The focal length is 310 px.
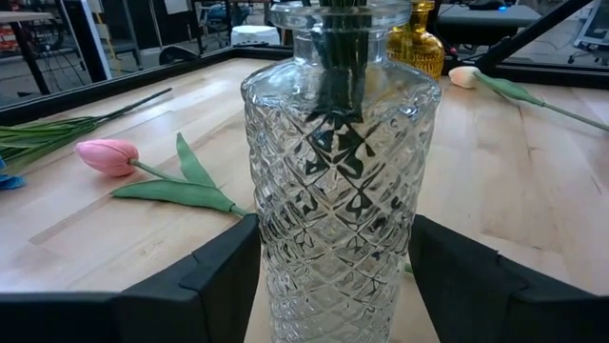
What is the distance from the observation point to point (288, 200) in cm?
8.4

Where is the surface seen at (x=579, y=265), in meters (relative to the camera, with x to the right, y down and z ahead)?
(0.157, 0.052, 0.175)

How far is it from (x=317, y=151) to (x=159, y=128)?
33.4 cm

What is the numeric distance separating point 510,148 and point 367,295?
28.0 cm

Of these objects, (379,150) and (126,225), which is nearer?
(379,150)

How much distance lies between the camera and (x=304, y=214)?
0.084m

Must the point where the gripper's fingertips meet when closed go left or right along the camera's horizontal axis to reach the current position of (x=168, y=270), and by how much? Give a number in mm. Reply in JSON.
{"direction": "left", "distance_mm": 40}

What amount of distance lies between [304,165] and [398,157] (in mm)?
23

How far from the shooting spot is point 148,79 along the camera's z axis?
513 mm

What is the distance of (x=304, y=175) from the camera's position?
79 mm

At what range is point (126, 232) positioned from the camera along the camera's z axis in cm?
20.3

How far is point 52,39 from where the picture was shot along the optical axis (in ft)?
9.844

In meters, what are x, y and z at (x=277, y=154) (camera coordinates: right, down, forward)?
(-0.008, -0.005, 0.079)

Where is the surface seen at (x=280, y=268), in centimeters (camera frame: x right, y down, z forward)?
(-0.9, 3.0, 10.0)

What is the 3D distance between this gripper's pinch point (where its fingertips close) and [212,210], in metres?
0.137

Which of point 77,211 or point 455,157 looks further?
point 455,157

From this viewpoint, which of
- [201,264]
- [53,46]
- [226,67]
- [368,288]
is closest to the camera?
[201,264]

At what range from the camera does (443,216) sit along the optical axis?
21.3 centimetres

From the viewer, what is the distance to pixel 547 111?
385 mm

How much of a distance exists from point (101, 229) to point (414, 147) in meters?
0.214

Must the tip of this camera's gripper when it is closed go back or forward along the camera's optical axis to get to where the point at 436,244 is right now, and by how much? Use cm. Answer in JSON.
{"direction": "back", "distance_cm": 2.5}

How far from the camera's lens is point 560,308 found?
0.049 meters

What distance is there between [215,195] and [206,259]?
15.9cm

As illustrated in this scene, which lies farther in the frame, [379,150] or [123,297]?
[379,150]

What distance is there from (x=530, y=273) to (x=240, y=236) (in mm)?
70

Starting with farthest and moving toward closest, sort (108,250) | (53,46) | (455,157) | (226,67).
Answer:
1. (53,46)
2. (226,67)
3. (455,157)
4. (108,250)

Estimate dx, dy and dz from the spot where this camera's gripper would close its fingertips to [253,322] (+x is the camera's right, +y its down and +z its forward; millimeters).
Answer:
(-36, 52, 38)
